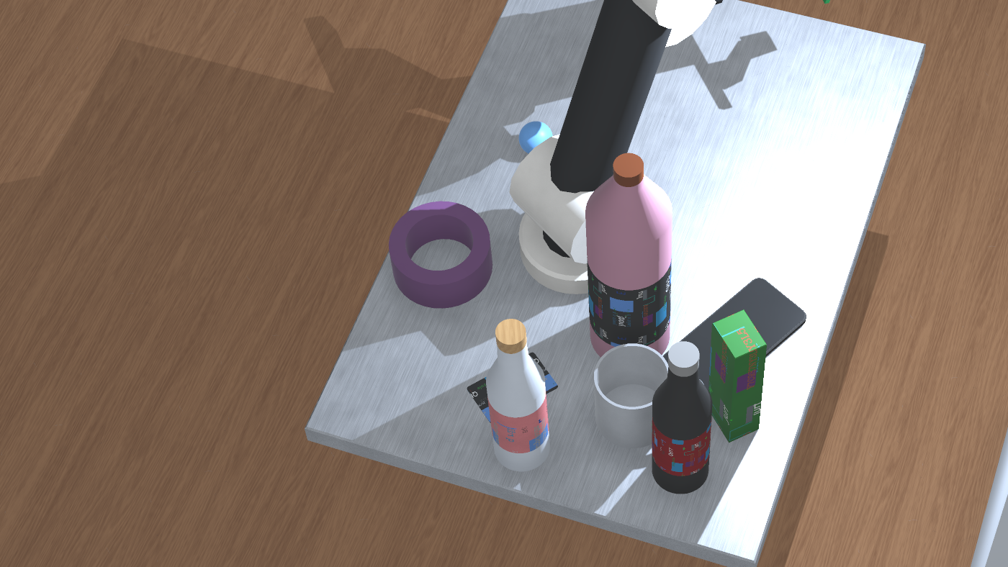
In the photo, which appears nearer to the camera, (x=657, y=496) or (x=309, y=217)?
(x=657, y=496)

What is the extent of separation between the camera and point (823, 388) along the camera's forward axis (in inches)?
123.77

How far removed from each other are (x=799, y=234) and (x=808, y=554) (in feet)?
2.603

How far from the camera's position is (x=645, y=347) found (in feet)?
7.142

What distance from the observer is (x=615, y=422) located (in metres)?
2.168

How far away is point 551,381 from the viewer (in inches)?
88.82

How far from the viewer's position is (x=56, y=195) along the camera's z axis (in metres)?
3.429

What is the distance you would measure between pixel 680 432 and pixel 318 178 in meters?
1.473

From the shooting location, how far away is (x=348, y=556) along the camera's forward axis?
3.032 meters

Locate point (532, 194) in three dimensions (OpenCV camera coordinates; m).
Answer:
(0.031, -0.096, 2.248)

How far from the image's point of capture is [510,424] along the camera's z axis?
2116mm

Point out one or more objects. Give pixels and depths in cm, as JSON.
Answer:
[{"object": "bottle", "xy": [681, 424], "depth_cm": 205.4}, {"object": "box", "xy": [736, 375], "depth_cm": 208.9}]

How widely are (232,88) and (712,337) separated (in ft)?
5.344

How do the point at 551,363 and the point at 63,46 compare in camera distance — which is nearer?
the point at 551,363

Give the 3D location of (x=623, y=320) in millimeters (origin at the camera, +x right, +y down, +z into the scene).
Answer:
(126, 39, 2181)

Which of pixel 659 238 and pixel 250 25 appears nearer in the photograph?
pixel 659 238

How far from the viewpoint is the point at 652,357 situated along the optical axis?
86.02 inches

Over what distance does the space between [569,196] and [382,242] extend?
3.776 ft
